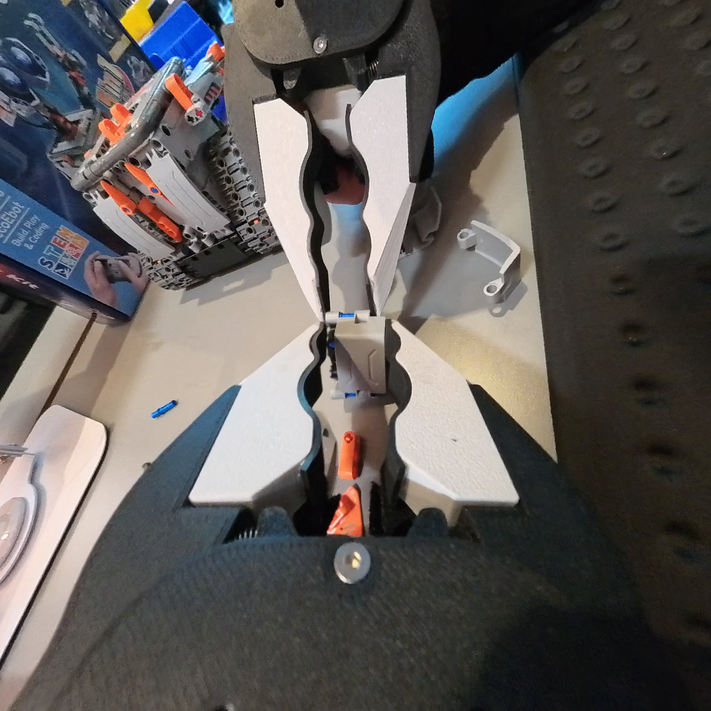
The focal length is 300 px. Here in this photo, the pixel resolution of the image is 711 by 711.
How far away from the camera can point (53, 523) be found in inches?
9.88

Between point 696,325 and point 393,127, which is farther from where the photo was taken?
point 393,127

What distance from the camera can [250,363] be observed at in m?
0.225

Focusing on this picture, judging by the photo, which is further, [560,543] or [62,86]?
[62,86]

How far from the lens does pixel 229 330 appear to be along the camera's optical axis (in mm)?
253

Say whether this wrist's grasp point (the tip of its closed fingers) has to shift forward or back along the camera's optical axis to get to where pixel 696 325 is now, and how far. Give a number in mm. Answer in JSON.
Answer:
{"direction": "back", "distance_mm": 51}

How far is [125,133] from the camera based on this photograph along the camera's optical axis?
0.613ft

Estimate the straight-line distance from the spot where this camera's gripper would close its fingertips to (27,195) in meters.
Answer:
0.344

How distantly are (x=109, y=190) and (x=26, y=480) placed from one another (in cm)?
29.3

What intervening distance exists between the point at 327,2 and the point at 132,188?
18.6 centimetres

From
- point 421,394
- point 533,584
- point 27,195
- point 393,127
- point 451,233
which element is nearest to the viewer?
point 533,584

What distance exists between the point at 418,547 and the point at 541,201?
0.174 metres

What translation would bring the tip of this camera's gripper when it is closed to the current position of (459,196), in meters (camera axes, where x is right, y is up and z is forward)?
(0.069, 0.090, 0.045)

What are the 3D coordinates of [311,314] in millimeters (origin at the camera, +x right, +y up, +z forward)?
(-32, 30, 216)

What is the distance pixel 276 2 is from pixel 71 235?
12.10 inches

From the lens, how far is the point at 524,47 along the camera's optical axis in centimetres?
19.8

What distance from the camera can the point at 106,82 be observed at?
0.329 m

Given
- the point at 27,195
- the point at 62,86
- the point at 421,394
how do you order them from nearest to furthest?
1. the point at 421,394
2. the point at 27,195
3. the point at 62,86

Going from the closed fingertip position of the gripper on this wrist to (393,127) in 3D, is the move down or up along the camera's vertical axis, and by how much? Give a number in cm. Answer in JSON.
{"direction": "up", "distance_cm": 8.2}

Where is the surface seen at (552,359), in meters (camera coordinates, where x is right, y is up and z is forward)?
(0.084, -0.002, 0.127)

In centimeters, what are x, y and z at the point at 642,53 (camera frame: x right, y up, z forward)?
(14.6, 15.4, 15.2)

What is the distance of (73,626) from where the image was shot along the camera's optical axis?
0.149 ft

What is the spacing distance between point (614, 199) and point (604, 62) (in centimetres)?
9.7

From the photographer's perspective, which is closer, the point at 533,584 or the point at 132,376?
the point at 533,584

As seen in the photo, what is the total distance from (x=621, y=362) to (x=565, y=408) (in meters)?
0.024

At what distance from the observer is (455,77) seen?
19.1 cm

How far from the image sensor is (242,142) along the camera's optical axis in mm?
138
